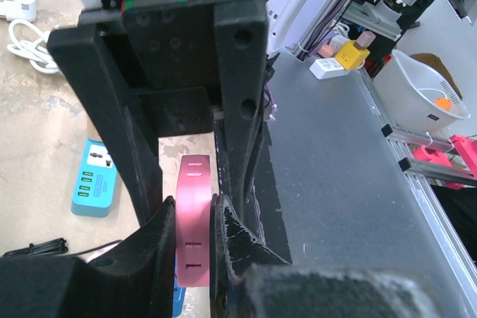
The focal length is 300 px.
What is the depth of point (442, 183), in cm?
83.8
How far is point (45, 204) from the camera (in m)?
0.39
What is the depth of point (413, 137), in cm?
84.2
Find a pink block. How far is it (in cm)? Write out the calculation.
Location: (193, 190)
Opposite edges: (193, 155), (193, 286)
Apparent span = 286 - 155 = 131 px
True span ≈ 6.5 cm
Depth = focal length * true span / apparent span = 300 * 6.5 / 131 = 14.9 cm
